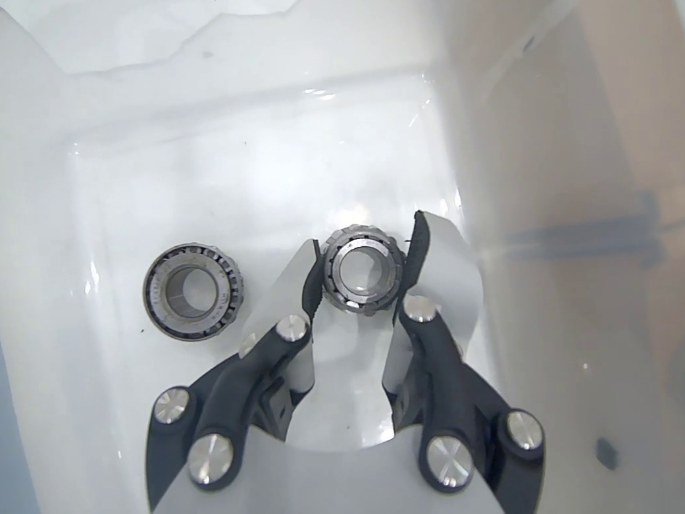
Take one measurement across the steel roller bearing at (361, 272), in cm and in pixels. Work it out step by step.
Real size ≈ 3.3 cm
Edge pixels: (355, 313), (368, 227)
Apparent size = √((368 - 355)² + (313 - 227)²) = 87 px
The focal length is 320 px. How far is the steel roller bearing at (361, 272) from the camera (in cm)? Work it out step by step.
Distance = focal length × real size / apparent size = 320 × 3.3 / 87 = 12.1 cm
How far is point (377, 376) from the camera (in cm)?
13.7
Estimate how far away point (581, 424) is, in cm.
9.5
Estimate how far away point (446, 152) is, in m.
0.141
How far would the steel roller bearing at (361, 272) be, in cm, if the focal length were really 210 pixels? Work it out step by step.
Distance = focal length × real size / apparent size = 210 × 3.3 / 87 = 8.0 cm
